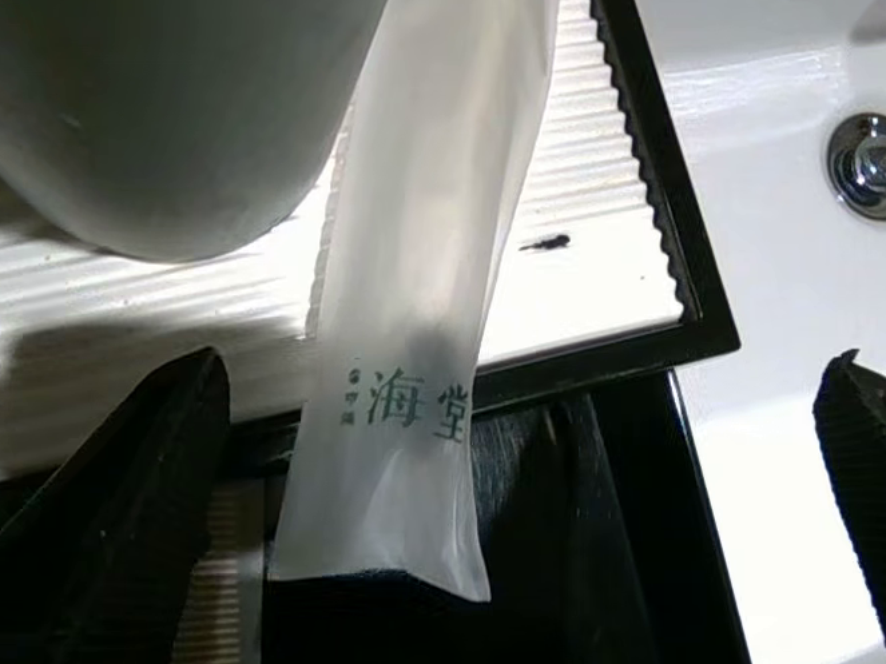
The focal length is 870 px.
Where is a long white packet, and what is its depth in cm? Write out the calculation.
Location: (412, 333)
Opposite edges: (325, 244), (499, 265)
Size in the image = sqrt((499 - 325)^2 + (265 - 244)^2) = 175 px
Actual size ≈ 3.0 cm
Depth = focal length * actual size / size in the image = 870 * 3.0 / 175 = 14.9 cm
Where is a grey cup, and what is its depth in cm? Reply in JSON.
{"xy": [102, 80], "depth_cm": 8.3}
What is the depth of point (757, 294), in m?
0.408
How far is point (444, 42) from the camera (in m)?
0.156
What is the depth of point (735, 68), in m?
0.405
